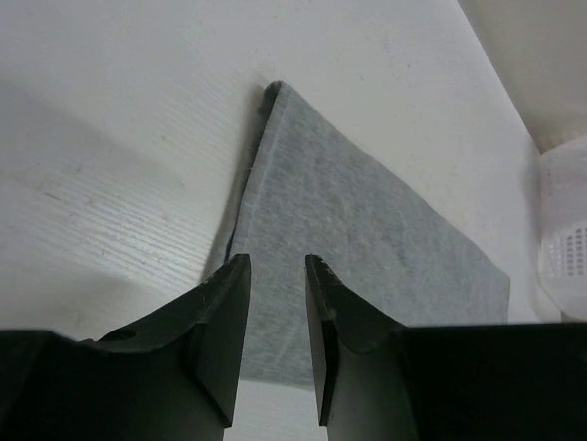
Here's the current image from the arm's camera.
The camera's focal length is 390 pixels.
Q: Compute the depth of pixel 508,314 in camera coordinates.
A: 54.3 centimetres
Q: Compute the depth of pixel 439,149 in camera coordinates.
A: 43.4 centimetres
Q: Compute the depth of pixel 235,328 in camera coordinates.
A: 12.5 centimetres
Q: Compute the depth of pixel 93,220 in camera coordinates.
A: 17.0 centimetres
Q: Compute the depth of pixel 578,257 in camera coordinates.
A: 63.3 centimetres
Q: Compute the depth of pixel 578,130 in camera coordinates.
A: 73.3 centimetres
